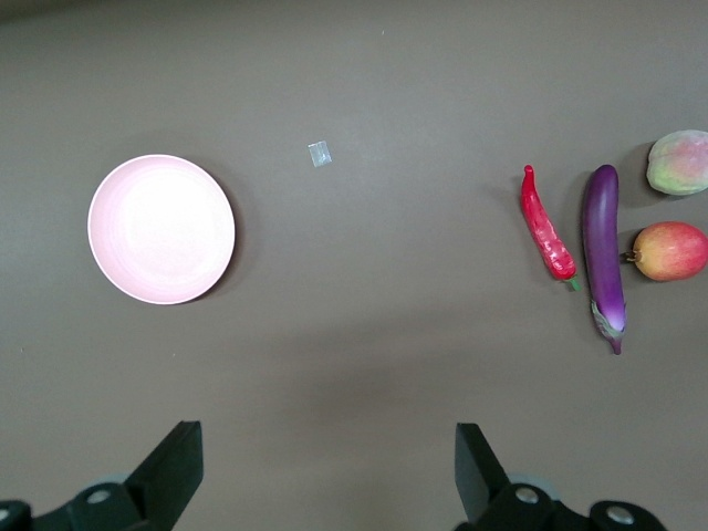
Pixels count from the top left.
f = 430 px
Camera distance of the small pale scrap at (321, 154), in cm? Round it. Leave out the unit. 57
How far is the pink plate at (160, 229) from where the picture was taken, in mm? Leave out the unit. 584
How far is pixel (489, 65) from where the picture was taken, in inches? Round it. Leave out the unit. 22
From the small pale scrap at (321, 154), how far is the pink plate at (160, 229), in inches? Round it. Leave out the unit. 10
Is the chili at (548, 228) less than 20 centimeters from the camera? No.
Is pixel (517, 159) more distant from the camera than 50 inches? No.
